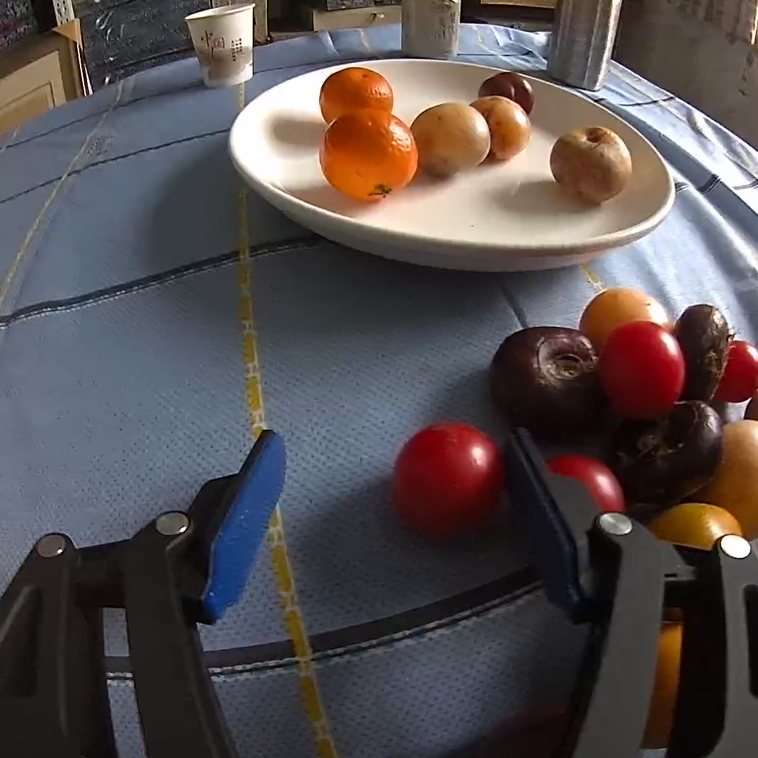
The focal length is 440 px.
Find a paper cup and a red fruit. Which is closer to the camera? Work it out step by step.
Paper cup: pixel (221, 32), depth ≈ 32.1 cm
Red fruit: pixel (450, 466), depth ≈ 10.5 cm
Compare the depths: 10.5 < 32.1
Answer: red fruit
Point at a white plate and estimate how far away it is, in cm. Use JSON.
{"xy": [493, 217], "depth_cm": 20.3}
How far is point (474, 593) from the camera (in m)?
0.11
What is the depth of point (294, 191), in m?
0.21
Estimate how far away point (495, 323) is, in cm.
16.9
